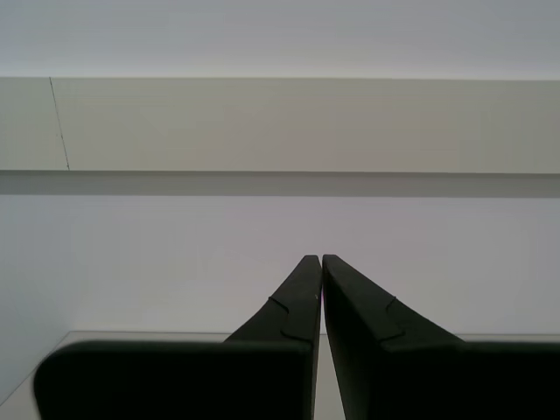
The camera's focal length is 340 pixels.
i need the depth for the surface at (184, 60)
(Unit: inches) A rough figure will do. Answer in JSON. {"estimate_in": 17}
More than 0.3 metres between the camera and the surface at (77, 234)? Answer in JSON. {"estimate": true}
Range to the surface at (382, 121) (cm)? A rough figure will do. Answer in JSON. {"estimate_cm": 42}
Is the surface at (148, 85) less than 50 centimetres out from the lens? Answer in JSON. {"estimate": true}
